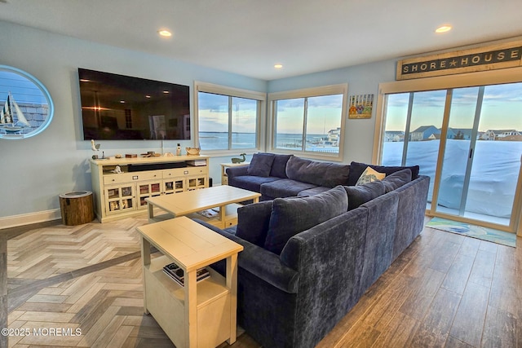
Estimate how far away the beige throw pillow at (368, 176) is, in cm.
305.8
